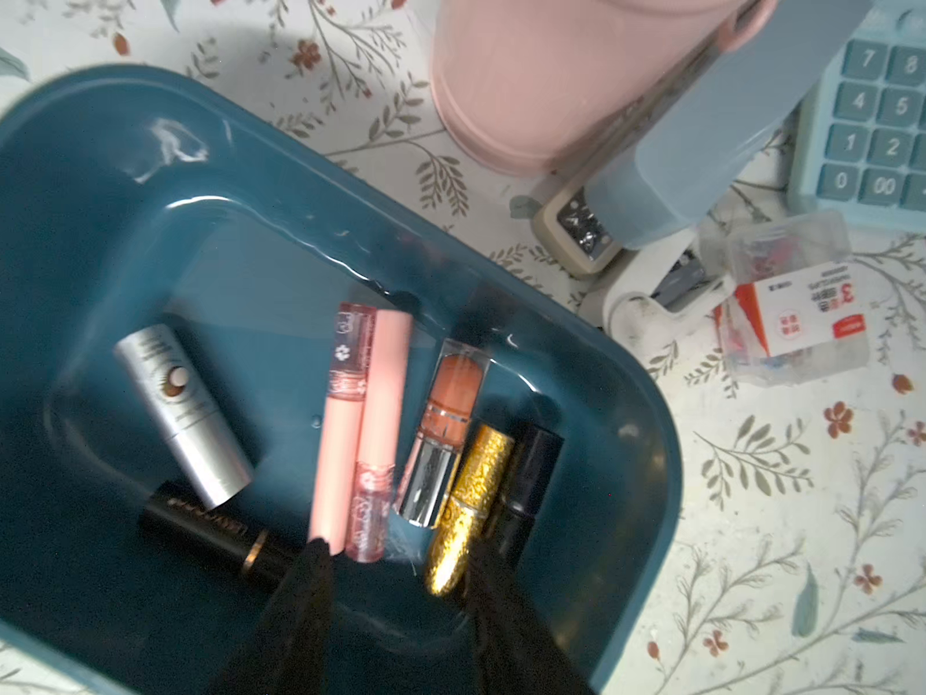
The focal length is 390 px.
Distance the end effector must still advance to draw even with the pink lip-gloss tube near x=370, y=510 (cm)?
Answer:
The fingertips would draw even with the pink lip-gloss tube near x=370, y=510 after a forward move of 5.9 centimeters.
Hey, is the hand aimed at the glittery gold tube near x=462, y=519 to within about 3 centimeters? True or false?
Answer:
False.
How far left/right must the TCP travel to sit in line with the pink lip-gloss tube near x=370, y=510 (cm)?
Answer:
Measured left/right from the fingertips, the pink lip-gloss tube near x=370, y=510 sits 1.7 centimeters to the left.
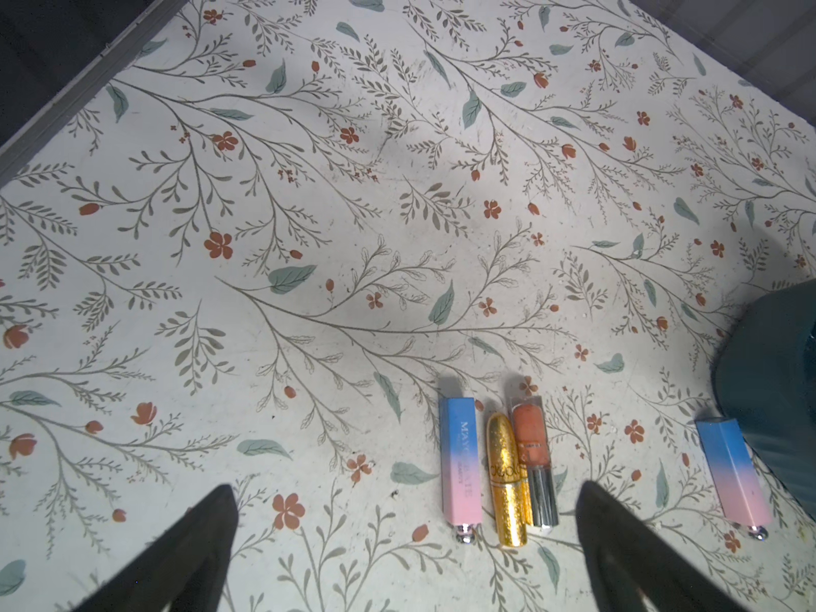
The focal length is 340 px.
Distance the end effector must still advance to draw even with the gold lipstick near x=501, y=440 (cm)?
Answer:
The fingertips would draw even with the gold lipstick after a forward move of 10.1 centimeters.
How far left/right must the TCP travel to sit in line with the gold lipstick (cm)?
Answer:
Measured left/right from the fingertips, the gold lipstick sits 6.3 centimeters to the right.
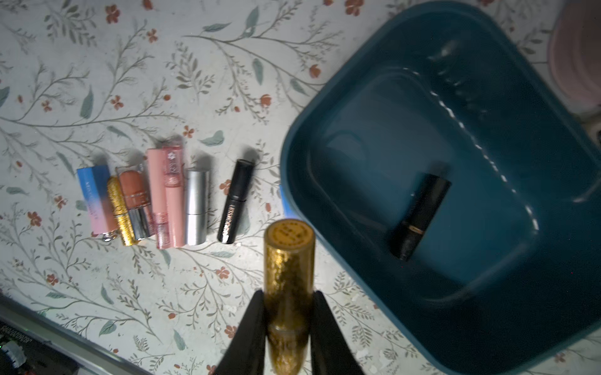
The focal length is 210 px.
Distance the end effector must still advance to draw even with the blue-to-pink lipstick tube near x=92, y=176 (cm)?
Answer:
The fingertips would draw even with the blue-to-pink lipstick tube after a forward move of 13.6 centimeters.
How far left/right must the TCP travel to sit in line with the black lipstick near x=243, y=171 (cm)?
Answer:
Measured left/right from the fingertips, the black lipstick near x=243, y=171 sits 4.9 centimeters to the left.
